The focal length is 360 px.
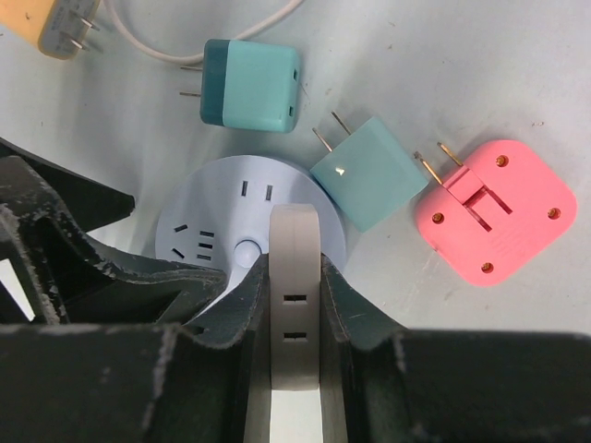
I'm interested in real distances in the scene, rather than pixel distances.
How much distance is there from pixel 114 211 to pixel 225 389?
18.3 centimetres

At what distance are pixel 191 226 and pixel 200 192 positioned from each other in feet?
0.061

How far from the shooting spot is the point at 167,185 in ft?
0.712

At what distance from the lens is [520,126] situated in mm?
181

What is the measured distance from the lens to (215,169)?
180 millimetres

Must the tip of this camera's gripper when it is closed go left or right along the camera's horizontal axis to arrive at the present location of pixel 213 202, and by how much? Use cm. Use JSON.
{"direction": "left", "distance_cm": 4.2}

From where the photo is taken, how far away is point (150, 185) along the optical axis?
0.219 metres

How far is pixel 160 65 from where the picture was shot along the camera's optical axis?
0.205 m

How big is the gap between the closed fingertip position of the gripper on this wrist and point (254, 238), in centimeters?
4.1

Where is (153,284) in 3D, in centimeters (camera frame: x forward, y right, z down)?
(13.4, -5.4, 2.3)

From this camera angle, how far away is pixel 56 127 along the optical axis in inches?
8.73

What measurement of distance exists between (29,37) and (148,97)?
6.2 cm

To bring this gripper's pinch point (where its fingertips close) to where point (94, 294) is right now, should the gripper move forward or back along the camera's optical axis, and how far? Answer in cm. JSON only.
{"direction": "back", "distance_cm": 3.6}

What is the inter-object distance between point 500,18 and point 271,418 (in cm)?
26.3

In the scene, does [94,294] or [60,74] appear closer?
[94,294]

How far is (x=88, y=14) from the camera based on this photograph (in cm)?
20.1

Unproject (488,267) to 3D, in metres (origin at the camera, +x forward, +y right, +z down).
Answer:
(0.185, 0.097, 0.022)

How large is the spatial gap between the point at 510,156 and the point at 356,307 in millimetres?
128

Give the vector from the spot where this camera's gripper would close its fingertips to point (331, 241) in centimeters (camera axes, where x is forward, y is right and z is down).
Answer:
(2.9, 1.7, -0.8)

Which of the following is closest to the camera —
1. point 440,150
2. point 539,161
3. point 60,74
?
point 539,161

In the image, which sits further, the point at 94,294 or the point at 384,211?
the point at 384,211

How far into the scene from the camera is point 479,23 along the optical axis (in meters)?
0.176

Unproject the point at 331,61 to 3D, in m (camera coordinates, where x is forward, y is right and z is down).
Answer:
(0.190, 0.017, -0.086)

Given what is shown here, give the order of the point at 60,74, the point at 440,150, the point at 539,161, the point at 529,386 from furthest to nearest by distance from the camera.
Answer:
the point at 60,74
the point at 440,150
the point at 539,161
the point at 529,386

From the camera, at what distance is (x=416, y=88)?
0.609 feet

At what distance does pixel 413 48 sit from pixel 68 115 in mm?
204

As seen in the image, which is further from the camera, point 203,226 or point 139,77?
point 139,77
